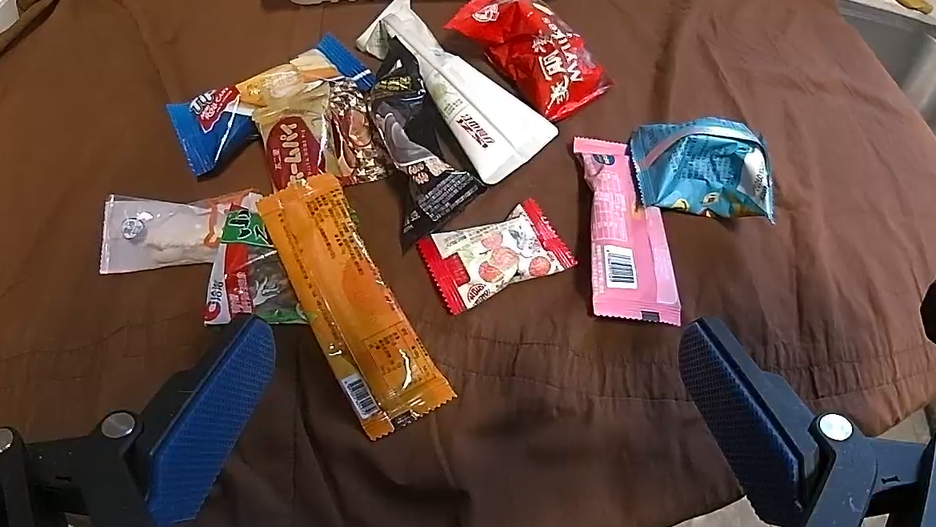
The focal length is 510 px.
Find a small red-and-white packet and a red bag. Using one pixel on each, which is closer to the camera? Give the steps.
Small red-and-white packet: at (470, 264), depth ≈ 27.0 cm
Red bag: at (532, 47), depth ≈ 34.3 cm
Compare the depths: 27.0 < 34.3
Answer: small red-and-white packet
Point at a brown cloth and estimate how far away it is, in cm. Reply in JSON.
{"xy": [572, 441], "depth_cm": 22.4}
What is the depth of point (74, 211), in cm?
27.1
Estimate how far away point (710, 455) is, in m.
0.221
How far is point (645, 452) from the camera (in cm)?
22.2
